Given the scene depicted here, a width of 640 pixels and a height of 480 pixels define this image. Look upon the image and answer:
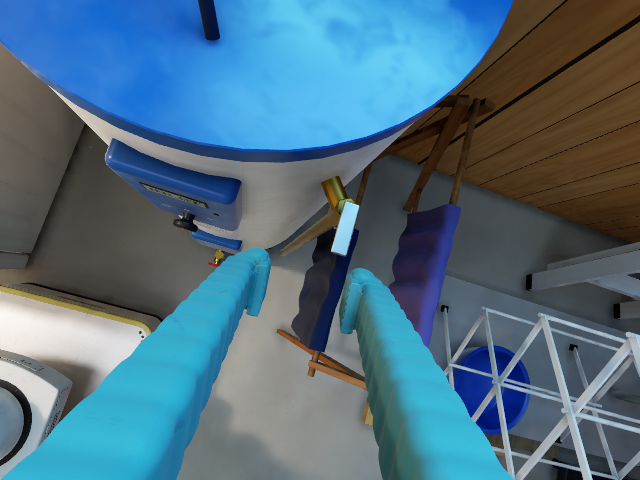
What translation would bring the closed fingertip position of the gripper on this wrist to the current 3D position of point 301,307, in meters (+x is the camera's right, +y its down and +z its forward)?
(-0.044, 0.165, 0.835)

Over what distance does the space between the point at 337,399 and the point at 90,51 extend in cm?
148.6

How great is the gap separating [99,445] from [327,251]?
36.01 inches

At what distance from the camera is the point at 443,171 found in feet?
5.58

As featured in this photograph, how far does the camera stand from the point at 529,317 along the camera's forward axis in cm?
163.8

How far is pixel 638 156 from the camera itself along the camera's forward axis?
118.9 cm

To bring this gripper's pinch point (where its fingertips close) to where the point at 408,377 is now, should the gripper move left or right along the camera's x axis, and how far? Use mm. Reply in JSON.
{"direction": "right", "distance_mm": 43}

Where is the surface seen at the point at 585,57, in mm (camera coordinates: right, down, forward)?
(622, -428, 879)

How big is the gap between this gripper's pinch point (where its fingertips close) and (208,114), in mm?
162

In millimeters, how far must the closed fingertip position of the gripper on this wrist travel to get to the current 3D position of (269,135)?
130

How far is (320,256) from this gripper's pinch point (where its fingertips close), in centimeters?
77.6

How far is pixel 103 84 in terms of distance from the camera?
0.953 feet

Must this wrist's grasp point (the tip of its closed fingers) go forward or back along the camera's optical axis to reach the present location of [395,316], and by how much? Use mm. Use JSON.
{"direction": "back", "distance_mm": 89}

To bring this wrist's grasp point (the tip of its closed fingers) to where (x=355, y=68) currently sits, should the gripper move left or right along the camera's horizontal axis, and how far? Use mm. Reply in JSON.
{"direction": "right", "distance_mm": 43}

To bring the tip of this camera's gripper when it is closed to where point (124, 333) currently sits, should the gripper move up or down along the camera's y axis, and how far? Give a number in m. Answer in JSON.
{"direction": "down", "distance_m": 0.244}

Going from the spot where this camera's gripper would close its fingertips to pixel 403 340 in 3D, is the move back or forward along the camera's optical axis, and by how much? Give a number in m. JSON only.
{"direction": "back", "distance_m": 0.127}

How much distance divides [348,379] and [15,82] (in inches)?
45.62

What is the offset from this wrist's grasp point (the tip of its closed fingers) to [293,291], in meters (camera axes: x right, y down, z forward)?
(-0.096, 0.171, 1.232)

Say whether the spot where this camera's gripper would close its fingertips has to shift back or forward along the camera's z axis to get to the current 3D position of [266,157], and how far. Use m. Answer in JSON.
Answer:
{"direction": "forward", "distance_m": 0.027}

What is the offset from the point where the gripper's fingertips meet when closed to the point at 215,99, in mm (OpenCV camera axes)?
(-74, -154, 6)
